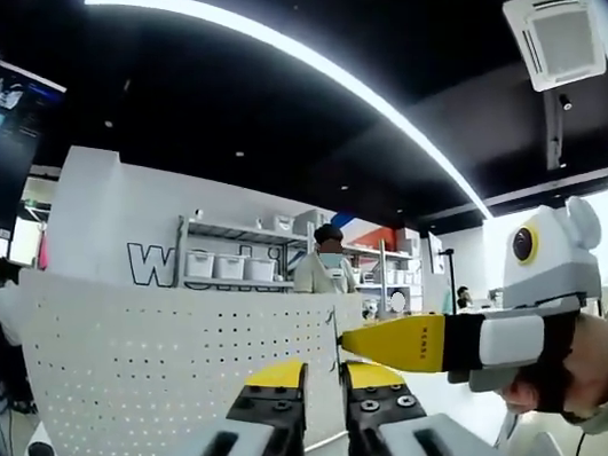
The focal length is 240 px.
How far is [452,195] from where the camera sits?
3919 mm

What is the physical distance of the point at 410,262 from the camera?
4540 mm

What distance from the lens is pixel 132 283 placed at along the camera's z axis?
213.3cm

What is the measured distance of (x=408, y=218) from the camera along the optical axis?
480.7 cm

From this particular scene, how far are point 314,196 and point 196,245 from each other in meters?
1.911

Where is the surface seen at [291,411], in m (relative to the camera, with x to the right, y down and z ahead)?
(-0.005, 0.062, 0.065)

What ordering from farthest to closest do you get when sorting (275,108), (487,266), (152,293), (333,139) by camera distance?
(487,266)
(333,139)
(275,108)
(152,293)

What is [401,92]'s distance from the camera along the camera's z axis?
191.6 cm

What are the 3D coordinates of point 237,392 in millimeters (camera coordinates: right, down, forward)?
(-119, 274, 331)

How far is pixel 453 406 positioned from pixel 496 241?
5437 mm

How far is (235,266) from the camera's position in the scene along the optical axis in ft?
7.784

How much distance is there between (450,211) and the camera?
4.524m

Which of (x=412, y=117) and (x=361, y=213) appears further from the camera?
(x=361, y=213)

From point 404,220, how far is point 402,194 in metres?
1.276

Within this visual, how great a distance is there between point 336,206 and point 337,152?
1364 millimetres

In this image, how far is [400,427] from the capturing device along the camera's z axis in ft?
0.158

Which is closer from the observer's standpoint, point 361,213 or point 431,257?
point 431,257

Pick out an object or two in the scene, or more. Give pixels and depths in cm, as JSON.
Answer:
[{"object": "white perforated mounting plate", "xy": [157, 359], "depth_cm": 27.4}, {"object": "standing person", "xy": [326, 268], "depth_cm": 169.8}]
